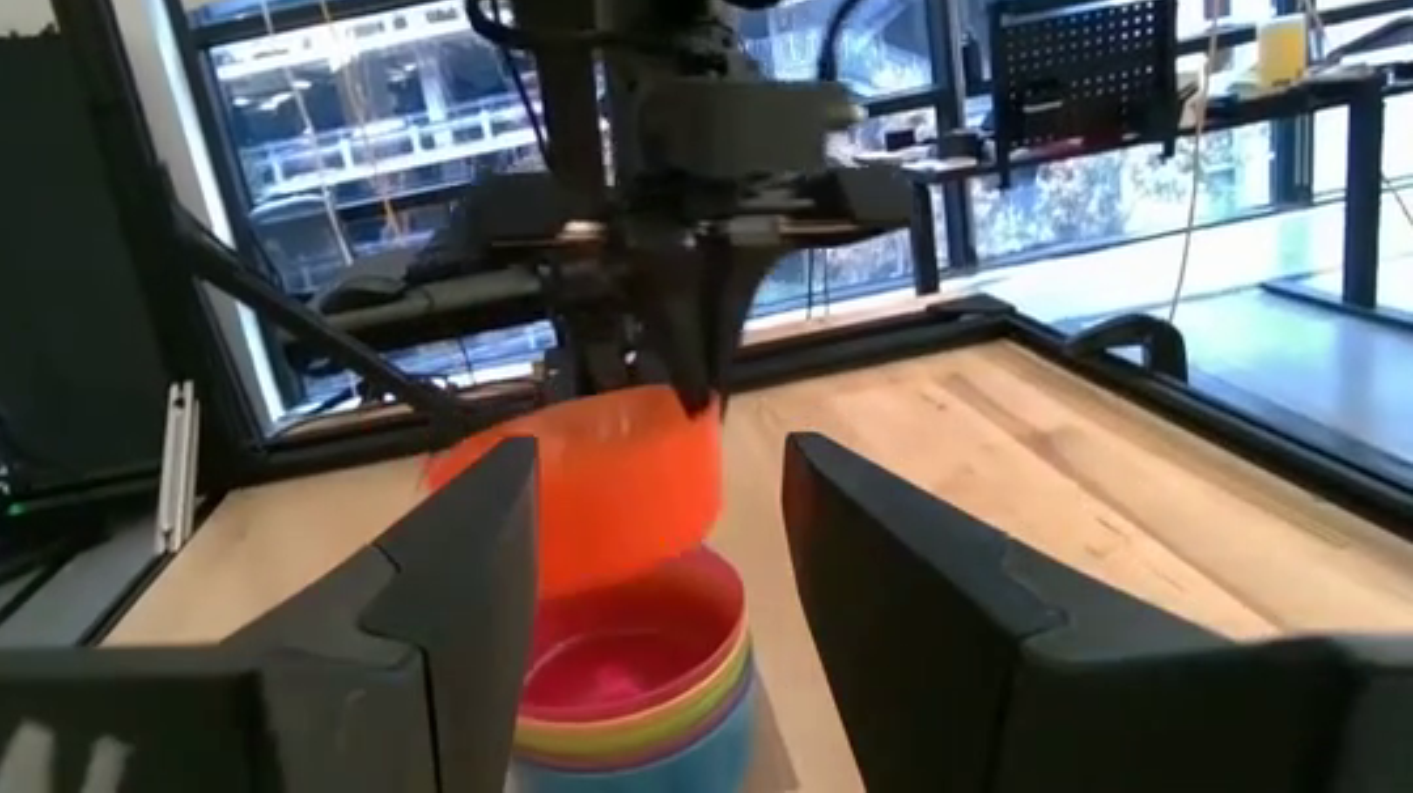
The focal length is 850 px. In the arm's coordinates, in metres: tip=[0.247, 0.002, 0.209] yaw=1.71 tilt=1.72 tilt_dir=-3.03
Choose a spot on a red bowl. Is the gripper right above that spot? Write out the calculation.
Red bowl: pixel (637, 637)
Going straight down, the gripper lands: below the image
Offset right in the image ≈ -0.022 m
Offset up in the image ≈ 0.248 m
Image right, in the arm's axes = (cos(yaw), sin(yaw)) = (cos(1.71), sin(1.71)) = (-0.139, 0.990)
Image up, in the arm's axes = (-sin(yaw), cos(yaw)) = (-0.990, -0.139)
Move = offset right × image right + offset up × image up = -0.022 × (-0.139, 0.990) + 0.248 × (-0.990, -0.139) = (-0.242, -0.056) m
Target = tip + move = (0.247, 0.002) + (-0.242, -0.056) = (0.005, -0.054) m
Length of the move = √((-0.242)² + (-0.056)²) = 0.248 m
Lined up (within 0.02 m)? 0.248 ≥ 0.02, so no
